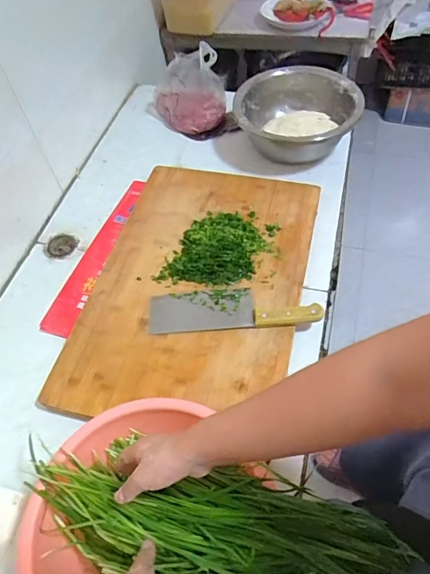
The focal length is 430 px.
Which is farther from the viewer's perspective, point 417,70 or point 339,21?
point 417,70

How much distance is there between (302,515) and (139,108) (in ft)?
3.449

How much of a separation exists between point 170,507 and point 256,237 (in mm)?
501

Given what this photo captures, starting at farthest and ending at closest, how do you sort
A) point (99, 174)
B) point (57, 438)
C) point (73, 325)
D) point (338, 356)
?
point (99, 174)
point (73, 325)
point (57, 438)
point (338, 356)

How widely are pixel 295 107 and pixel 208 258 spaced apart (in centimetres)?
52.6

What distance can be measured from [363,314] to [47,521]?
1.247 meters

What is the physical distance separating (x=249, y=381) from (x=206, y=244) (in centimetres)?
27.6

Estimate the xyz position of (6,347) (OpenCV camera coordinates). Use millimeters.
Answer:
(-370, 107, 753)

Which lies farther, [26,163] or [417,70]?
[417,70]

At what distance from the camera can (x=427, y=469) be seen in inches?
17.33

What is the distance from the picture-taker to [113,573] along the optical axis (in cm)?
47.4

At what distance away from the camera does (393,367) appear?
30.8cm

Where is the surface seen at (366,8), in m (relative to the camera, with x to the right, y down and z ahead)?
(0.466, -0.858, 1.333)

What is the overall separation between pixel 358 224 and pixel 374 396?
1563 millimetres

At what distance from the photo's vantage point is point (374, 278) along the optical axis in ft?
5.309

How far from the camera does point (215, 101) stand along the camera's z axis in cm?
109.6

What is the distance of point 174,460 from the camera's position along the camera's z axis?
427mm

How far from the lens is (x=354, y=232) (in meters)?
1.744

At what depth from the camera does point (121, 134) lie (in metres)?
1.099

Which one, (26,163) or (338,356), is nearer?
(338,356)

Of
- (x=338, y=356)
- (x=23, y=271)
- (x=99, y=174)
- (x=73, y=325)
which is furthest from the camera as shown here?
(x=99, y=174)

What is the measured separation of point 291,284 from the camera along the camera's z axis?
29.98 inches

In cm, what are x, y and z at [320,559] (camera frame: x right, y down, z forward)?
(10.5, 27.2, 42.5)
